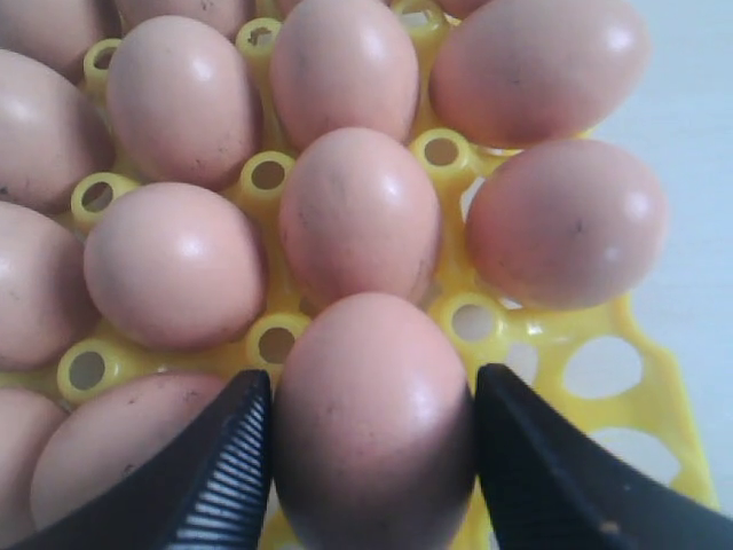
**Question:** In terms of distance from the camera, does point (x=449, y=478) exceed point (x=585, y=502)? Yes or no?
**Answer:** yes

**Question:** In terms of distance from the camera, does point (x=704, y=416) exceed point (x=77, y=470)? Yes or no?
**Answer:** yes

**Question:** In terms of distance from the camera, does point (x=150, y=282) exceed point (x=416, y=124)? Yes or no?
**Answer:** no

**Question:** Let me check the distance from point (x=585, y=502) to point (x=143, y=470). Measure in meters.
**Answer:** It's about 0.059m.

**Question:** How far into the scene is point (x=143, y=470), counting from the camera? Measure in meters.
**Answer:** 0.080m.

**Question:** Can you estimate how far point (x=150, y=282) is from point (x=77, y=470)? Measure in meters.
**Answer:** 0.041m or so.

